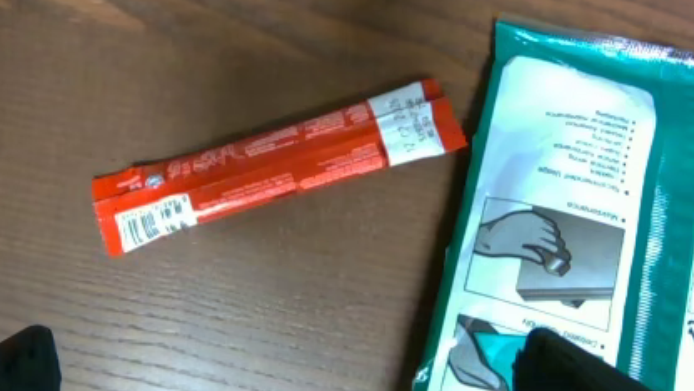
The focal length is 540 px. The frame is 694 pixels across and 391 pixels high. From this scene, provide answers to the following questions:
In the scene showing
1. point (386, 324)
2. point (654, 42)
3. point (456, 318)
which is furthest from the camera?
point (654, 42)

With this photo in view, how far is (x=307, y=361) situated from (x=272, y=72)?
0.125 meters

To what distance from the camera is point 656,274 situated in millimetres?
212

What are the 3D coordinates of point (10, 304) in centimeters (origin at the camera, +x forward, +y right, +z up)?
(21.5, -14.2, -4.7)

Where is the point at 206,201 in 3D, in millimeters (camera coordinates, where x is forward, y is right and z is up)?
(223, -59, -2)

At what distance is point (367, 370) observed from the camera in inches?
9.30

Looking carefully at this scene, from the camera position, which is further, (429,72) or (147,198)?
(429,72)

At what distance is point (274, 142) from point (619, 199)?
0.136 metres

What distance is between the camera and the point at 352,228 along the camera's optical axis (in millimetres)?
238

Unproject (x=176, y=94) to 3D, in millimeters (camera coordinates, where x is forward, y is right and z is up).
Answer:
(229, -75, 44)

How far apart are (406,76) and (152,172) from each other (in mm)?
119

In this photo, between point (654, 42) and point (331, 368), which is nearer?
point (331, 368)

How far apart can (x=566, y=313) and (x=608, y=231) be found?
0.035m

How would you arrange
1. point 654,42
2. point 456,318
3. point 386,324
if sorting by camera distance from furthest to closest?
point 654,42 > point 386,324 > point 456,318

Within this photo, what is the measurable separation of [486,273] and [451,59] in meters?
0.096

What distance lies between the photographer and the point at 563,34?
0.247 metres

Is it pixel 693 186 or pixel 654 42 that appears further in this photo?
pixel 654 42

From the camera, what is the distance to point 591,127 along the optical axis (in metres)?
0.225

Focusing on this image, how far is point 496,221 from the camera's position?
219 mm

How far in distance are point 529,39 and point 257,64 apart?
0.392 ft

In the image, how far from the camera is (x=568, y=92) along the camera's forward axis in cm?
22.9

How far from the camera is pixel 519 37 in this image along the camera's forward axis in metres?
0.244

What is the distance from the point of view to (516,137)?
22.7 cm
